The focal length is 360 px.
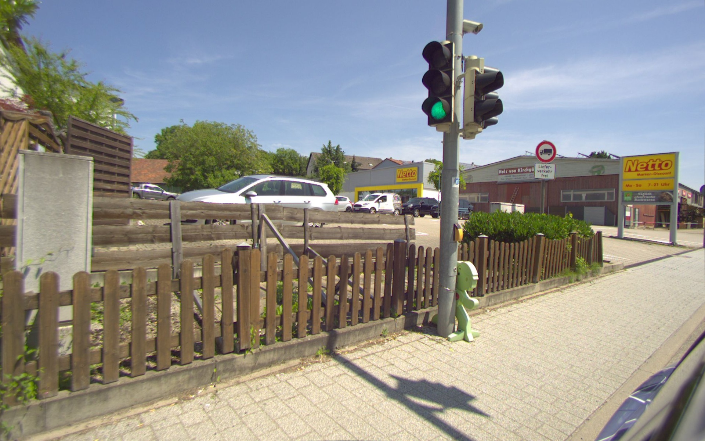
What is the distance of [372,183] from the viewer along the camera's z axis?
2210 inches

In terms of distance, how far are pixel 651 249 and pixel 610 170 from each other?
27.4m

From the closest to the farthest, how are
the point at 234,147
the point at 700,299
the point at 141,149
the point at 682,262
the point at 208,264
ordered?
1. the point at 208,264
2. the point at 700,299
3. the point at 682,262
4. the point at 141,149
5. the point at 234,147

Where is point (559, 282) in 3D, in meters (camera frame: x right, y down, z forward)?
(4.01, 1.20, 6.89)

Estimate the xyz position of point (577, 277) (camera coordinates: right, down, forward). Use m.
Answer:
(4.75, 1.21, 7.53)

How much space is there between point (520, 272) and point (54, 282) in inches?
246

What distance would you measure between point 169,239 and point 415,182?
46478 mm

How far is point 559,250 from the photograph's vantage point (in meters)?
7.01

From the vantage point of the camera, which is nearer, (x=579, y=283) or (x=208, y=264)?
(x=208, y=264)

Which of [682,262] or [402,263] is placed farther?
[682,262]

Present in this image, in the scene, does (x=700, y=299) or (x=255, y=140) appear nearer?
(x=700, y=299)

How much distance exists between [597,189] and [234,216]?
43879mm

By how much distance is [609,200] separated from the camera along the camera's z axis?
37757mm

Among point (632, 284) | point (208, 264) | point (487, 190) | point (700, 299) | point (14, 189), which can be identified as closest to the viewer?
point (208, 264)

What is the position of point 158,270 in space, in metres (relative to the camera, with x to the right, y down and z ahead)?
(-2.22, 0.61, 4.26)

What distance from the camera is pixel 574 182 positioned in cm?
4034

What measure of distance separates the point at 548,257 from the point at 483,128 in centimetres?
373

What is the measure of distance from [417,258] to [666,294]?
234 inches

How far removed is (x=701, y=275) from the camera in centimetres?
952

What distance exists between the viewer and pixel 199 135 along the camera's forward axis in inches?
2566

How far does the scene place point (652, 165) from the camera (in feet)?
65.4

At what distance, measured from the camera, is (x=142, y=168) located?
253 feet

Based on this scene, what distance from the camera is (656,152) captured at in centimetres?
1978
